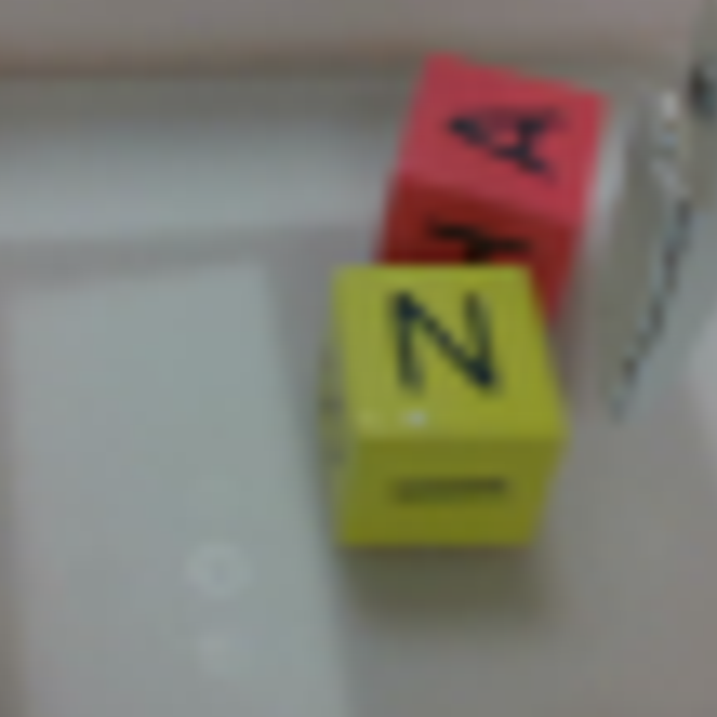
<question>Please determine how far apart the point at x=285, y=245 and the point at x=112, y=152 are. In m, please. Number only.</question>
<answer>0.041</answer>
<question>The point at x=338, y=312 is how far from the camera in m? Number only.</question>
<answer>0.225</answer>
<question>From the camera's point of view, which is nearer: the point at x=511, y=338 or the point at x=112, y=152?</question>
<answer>point at x=511, y=338</answer>
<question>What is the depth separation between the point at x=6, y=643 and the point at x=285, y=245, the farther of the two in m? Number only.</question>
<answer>0.051</answer>
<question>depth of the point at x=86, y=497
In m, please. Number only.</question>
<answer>0.237</answer>
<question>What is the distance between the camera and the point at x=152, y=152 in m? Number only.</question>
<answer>0.281</answer>
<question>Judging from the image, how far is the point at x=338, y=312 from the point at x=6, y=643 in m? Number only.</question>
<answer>0.074</answer>
